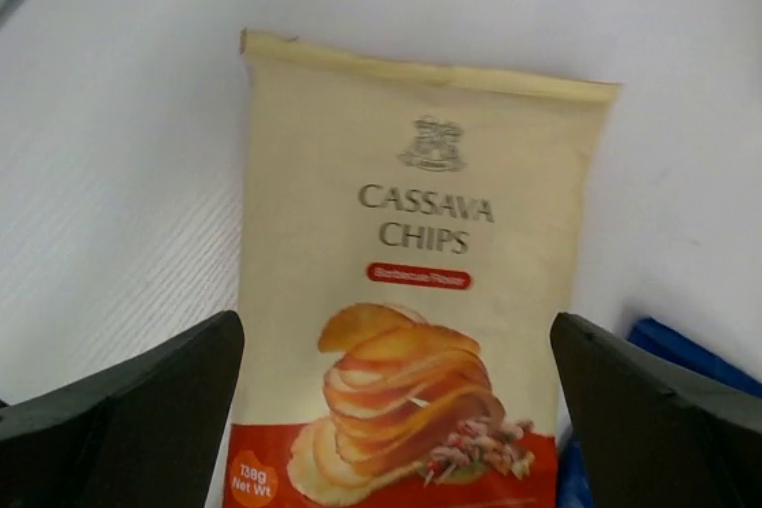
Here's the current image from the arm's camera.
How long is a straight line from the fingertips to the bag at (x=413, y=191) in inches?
4.7

